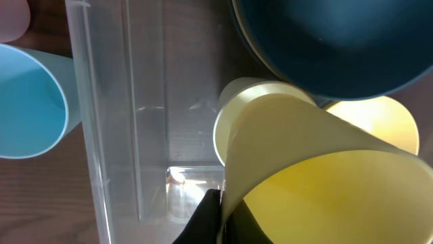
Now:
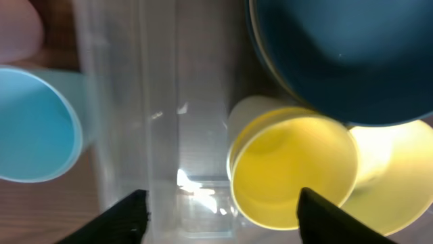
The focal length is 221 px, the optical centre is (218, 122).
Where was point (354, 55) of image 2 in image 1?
[335, 39]
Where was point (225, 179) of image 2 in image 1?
[215, 164]
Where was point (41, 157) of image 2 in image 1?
[29, 137]
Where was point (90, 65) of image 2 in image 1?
[79, 50]
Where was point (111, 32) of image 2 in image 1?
[99, 17]
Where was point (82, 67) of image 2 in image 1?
[71, 52]
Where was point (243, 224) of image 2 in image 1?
hidden
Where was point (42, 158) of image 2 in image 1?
[30, 138]
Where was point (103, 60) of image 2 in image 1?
[92, 45]
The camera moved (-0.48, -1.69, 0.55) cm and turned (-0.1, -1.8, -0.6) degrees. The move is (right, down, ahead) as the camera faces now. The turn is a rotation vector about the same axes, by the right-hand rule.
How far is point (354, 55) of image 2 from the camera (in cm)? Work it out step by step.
In image 1: (335, 39)
Lens distortion: small
With the camera's turn undone = (335, 39) rotated by (0.1, 1.8, 0.6) degrees = (345, 38)
Parallax in y = 38 − 55 = -17 px
Pixels from centre = 38 − 122 = -84 px
Depth = (focal length × move down − pixels from centre × move ahead) / parallax = (221 × (-1.69) − (-84) × 0.55) / (-17) = (-373.49 − (-46.2)) / (-17) = -327.29 / (-17) = 19.3 cm
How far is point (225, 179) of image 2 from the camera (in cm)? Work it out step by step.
In image 1: (215, 164)
Lens distortion: small
With the camera's turn undone = (215, 164) rotated by (0.1, 1.8, 0.6) degrees = (222, 164)
Parallax in y = 164 − 179 = -15 px
Pixels from centre = 164 − 122 = 42 px
Depth = (focal length × move down − pixels from centre × move ahead) / parallax = (221 × (-1.69) − 42 × 0.55) / (-15) = (-373.49 − 23.1) / (-15) = -396.59 / (-15) = 26.4 cm
